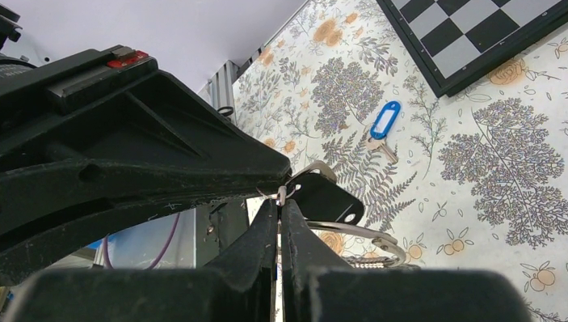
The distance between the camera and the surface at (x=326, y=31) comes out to 57 cm.
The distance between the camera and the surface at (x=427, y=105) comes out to 36 cm.
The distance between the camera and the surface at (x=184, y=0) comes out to 72 cm.
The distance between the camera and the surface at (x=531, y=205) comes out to 26 cm.
